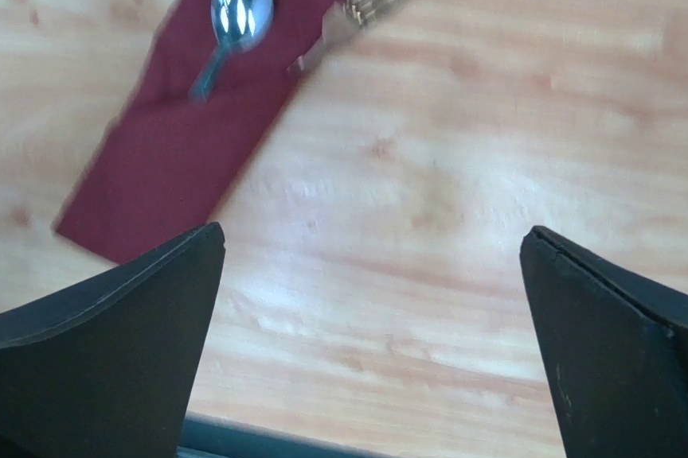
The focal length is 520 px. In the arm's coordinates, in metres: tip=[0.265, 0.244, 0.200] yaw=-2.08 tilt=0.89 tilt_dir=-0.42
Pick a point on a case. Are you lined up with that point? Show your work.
Case: at (173, 151)
Spot straight below the gripper: (402, 206)
Error right in the image ≈ -0.144 m
Error up in the image ≈ 0.036 m
Image right, in the arm's axes = (cos(yaw), sin(yaw)) = (cos(-2.08), sin(-2.08)) = (-0.487, -0.873)
Image up, in the arm's axes = (-sin(yaw), cos(yaw)) = (0.873, -0.487)
Move = error right × image right + error up × image up = -0.144 × (-0.487, -0.873) + 0.036 × (0.873, -0.487) = (0.102, 0.108) m
Target = tip + move = (0.265, 0.244) + (0.102, 0.108) = (0.367, 0.352) m
Length of the move = √(0.102² + 0.108²) = 0.149 m
Lined up (within 0.02 m)? 0.149 ≥ 0.02, so no
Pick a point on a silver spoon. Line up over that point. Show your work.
Silver spoon: at (239, 9)
Spot straight below the gripper: (402, 206)
Error right in the image ≈ -0.099 m
Error up in the image ≈ 0.124 m
Image right, in the arm's axes = (cos(yaw), sin(yaw)) = (cos(-2.08), sin(-2.08)) = (-0.487, -0.873)
Image up, in the arm's axes = (-sin(yaw), cos(yaw)) = (0.873, -0.487)
Move = error right × image right + error up × image up = -0.099 × (-0.487, -0.873) + 0.124 × (0.873, -0.487) = (0.156, 0.026) m
Target = tip + move = (0.265, 0.244) + (0.156, 0.026) = (0.421, 0.270) m
Length of the move = √(0.156² + 0.026²) = 0.158 m
Lined up before the move (within 0.02 m)? 0.158 ≥ 0.02, so no
